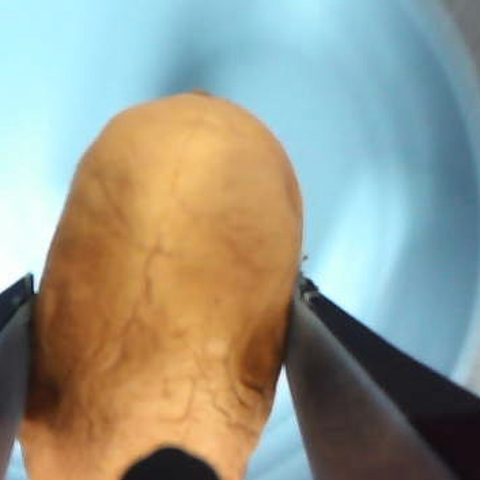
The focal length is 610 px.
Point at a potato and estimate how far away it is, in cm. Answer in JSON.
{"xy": [159, 322], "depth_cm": 10.2}
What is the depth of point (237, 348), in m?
0.105
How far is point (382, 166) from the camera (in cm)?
16.9
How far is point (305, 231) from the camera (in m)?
0.177
